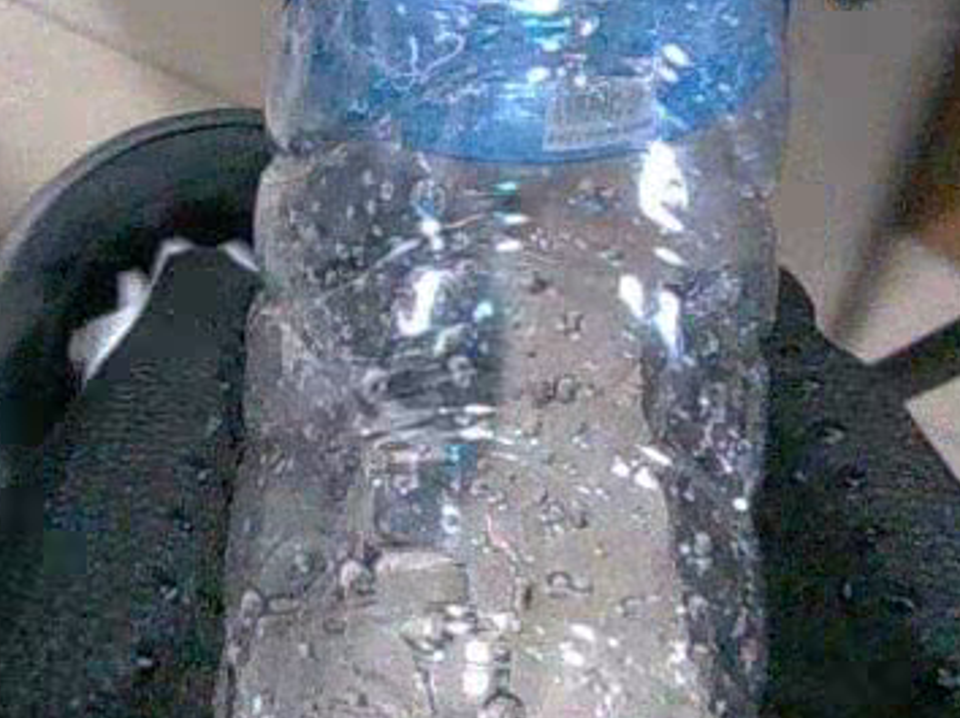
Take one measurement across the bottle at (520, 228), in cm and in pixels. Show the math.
True size: about 3.9 cm
Edge pixels: (258, 213), (775, 243)
Size in pixels = sqrt((775 - 258)^2 + (243 - 213)^2) = 518 px
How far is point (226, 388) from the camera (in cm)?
7.6
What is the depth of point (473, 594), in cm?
6.5
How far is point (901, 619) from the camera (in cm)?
6.0
